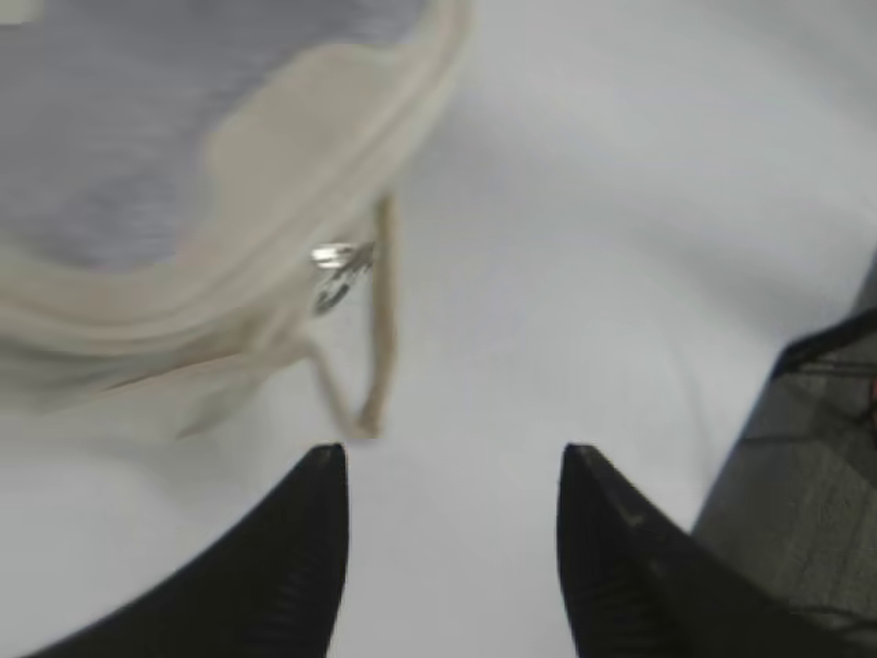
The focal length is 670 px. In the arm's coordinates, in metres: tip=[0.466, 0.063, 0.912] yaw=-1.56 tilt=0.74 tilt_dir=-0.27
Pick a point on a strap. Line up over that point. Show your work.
Strap: pixel (377, 344)
Going straight down, the gripper lands at: (348, 525)
Error right in the picture ~ 0.009 m
Error up in the picture ~ 0.076 m
Picture right, in the arm's axes = (cos(yaw), sin(yaw)) = (cos(-1.56), sin(-1.56)) = (0.011, -1.000)
Picture up, in the arm's axes = (-sin(yaw), cos(yaw)) = (1.000, 0.011)
Move = error right * picture right + error up * picture up = 0.009 * (0.011, -1.000) + 0.076 * (1.000, 0.011) = (0.076, -0.008) m
New position = tip + move = (0.466, 0.063) + (0.076, -0.008) = (0.542, 0.055) m
Distance to move = sqrt(0.076**2 + (-0.008)**2) = 0.076 m
Lined up already (within 0.02 m)? 0.076 >= 0.02, so no
